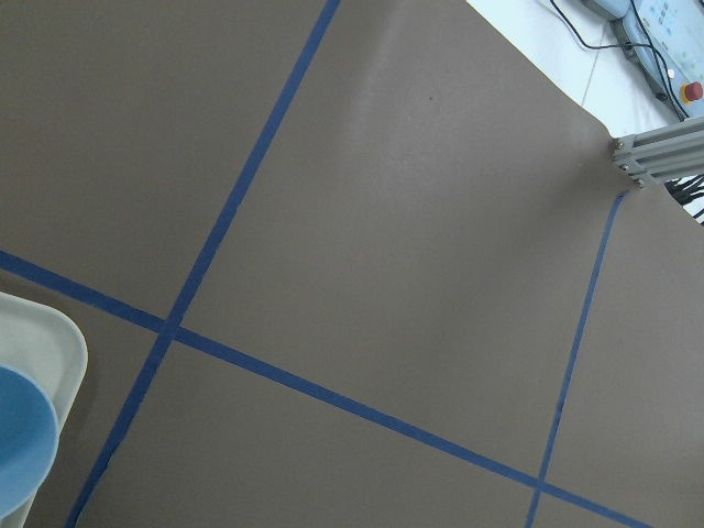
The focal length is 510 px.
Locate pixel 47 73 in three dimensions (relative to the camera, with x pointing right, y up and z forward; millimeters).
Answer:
(-194, 123, 324)

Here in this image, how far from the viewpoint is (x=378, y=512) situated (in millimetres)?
427

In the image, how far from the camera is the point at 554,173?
554mm

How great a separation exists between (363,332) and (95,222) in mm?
217

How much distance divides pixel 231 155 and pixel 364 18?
178 millimetres

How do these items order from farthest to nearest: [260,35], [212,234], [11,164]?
1. [260,35]
2. [212,234]
3. [11,164]

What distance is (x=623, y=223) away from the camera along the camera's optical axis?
609mm

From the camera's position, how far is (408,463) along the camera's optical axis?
1.456ft

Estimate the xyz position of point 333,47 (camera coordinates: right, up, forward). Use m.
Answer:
(-0.016, 0.183, 0.427)

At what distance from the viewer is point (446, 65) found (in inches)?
19.13

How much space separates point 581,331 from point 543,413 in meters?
0.102

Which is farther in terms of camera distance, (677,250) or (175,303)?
(677,250)

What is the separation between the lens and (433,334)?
464mm

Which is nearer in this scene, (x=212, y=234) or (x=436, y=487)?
(x=212, y=234)

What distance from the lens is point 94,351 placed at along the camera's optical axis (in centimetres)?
32.9

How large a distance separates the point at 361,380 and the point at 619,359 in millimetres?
347

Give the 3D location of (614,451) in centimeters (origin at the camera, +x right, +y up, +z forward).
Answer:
(29.8, -21.0, 58.1)

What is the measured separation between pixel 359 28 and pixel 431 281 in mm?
230

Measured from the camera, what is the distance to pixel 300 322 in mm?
400

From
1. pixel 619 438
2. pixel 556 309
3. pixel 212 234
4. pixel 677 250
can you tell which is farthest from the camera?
pixel 677 250

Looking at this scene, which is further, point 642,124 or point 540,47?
point 642,124

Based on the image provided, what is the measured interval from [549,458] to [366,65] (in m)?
0.428

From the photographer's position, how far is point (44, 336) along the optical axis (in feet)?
1.027
